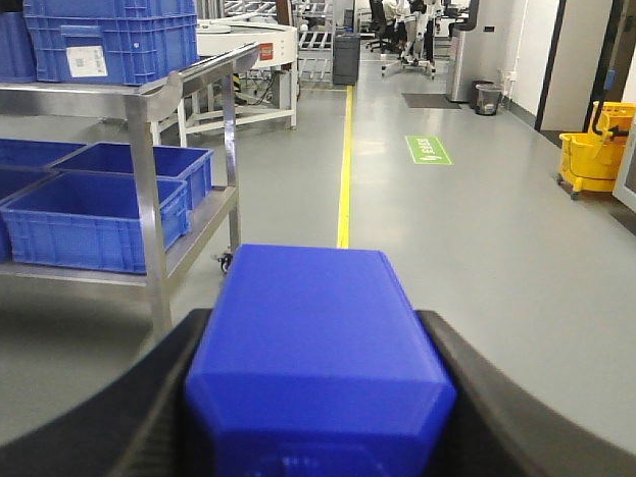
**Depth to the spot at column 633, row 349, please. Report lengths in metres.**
Close to 1.765m.

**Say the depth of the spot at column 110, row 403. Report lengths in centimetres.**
That's 7.8cm.

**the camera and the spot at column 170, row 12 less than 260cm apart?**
yep

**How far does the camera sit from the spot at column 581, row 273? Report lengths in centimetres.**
About 221.3cm from the camera.

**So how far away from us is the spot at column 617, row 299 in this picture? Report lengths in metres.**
I'd say 2.042m.

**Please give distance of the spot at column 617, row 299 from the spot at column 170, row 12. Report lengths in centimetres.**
The distance is about 192.9cm.

